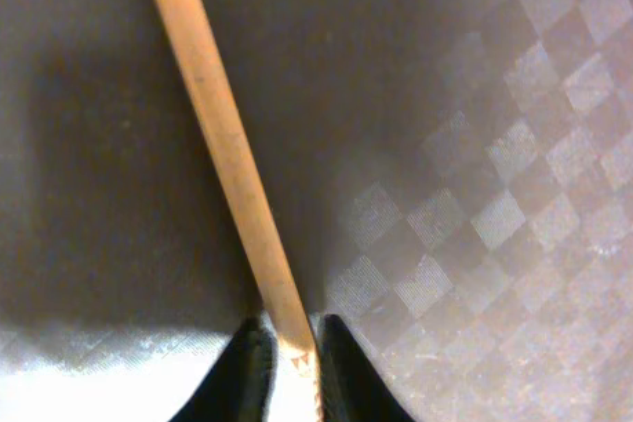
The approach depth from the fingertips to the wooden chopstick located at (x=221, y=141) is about 1.0 cm.
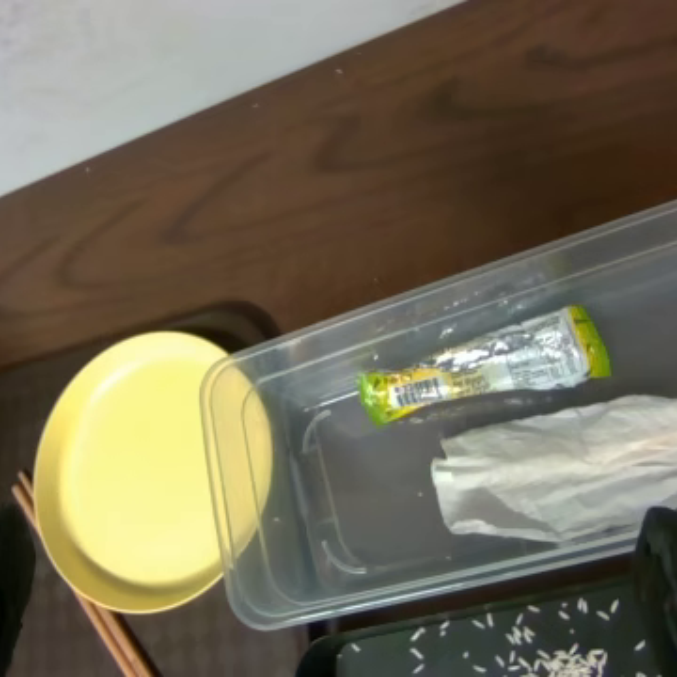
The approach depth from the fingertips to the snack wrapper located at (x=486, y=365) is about 22.8 cm.
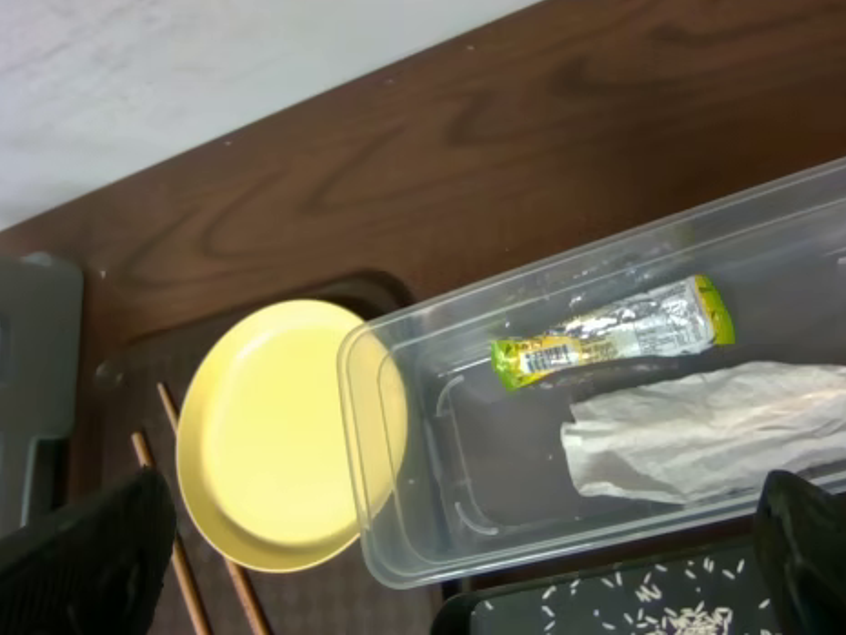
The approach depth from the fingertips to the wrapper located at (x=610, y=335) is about 22.8 cm.
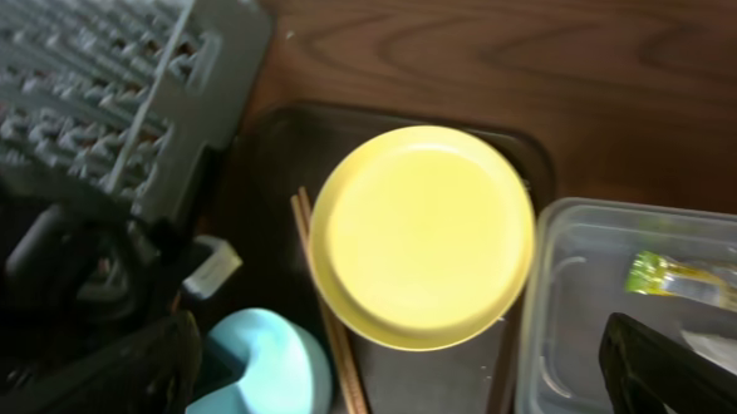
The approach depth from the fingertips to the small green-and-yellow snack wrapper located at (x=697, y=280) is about 14.4 cm.
